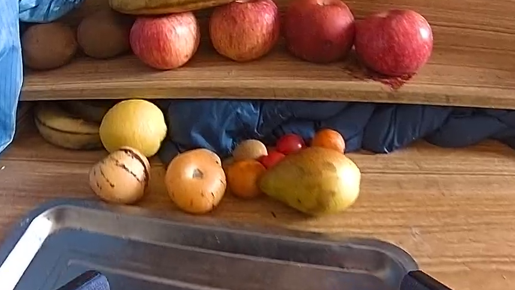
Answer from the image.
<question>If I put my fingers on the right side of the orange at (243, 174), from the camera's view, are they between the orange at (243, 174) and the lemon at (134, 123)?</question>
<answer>No.</answer>
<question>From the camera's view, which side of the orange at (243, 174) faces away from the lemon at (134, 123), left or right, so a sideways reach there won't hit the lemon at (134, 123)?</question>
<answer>Right.</answer>
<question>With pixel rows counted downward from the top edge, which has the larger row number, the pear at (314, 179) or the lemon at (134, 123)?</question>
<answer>The pear.</answer>
